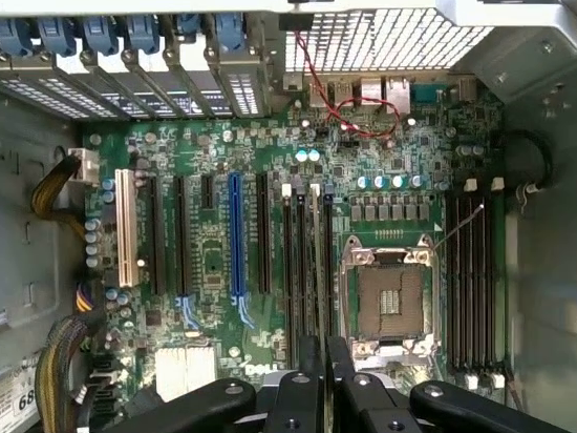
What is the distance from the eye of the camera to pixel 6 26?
0.625 feet

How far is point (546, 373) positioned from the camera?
271 mm

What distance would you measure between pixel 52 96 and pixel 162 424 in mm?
231

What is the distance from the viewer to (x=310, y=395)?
0.328ft

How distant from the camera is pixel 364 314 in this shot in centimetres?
31.6

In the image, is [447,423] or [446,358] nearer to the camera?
[447,423]

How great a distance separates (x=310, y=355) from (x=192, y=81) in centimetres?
17.1

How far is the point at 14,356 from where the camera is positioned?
0.787 ft

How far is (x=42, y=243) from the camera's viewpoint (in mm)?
274

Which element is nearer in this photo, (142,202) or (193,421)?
(193,421)

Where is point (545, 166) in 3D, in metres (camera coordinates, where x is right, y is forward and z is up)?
(0.169, 0.271, 0.033)

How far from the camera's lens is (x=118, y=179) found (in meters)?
0.30

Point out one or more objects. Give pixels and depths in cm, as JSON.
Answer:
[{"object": "motherboard", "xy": [207, 261], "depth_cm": 31.8}, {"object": "empty socket", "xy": [390, 300], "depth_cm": 31.7}, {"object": "white sticker", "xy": [2, 404], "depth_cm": 22.9}]

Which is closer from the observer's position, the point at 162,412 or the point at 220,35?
the point at 162,412

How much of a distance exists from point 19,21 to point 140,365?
0.785 ft

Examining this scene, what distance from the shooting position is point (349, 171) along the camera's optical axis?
31.9 cm

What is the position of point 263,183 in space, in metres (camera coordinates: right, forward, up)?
(-0.018, 0.312, 0.025)

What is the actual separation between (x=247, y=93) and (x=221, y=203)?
0.306ft
